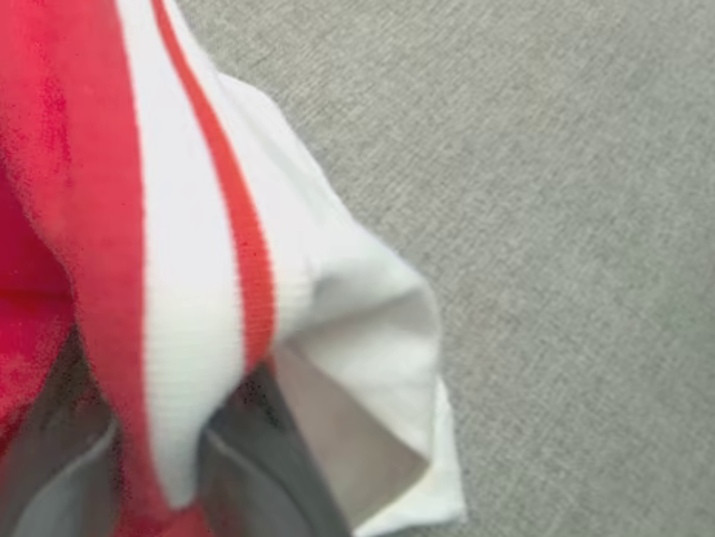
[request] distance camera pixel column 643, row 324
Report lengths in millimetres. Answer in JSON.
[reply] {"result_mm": 197}
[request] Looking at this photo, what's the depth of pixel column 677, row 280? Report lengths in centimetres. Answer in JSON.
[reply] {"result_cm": 21.0}
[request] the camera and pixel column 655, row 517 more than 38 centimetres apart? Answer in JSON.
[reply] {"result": false}
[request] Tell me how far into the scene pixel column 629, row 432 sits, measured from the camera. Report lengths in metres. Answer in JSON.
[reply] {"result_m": 0.178}
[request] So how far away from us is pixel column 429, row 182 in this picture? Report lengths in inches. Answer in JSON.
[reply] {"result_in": 7.6}
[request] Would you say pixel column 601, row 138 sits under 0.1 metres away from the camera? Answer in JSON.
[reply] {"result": false}
